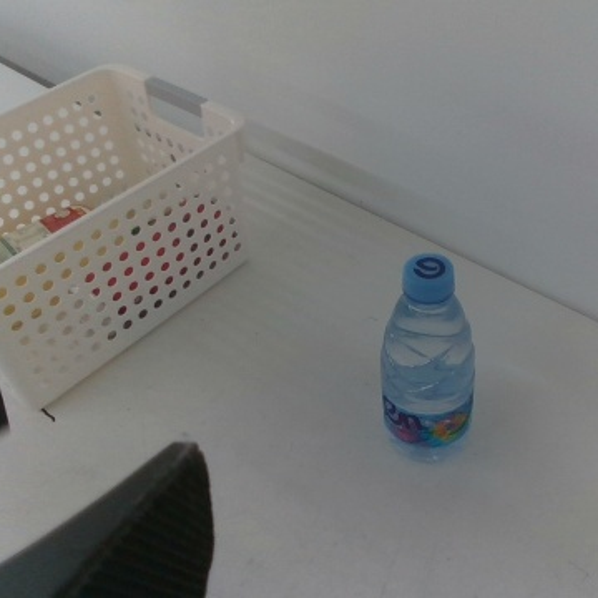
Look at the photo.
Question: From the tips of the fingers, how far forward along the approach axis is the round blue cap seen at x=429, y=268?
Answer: About 33.0 cm

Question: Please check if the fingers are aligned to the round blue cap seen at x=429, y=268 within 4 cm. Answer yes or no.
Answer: No

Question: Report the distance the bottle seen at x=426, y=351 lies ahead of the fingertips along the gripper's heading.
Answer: About 33.1 cm

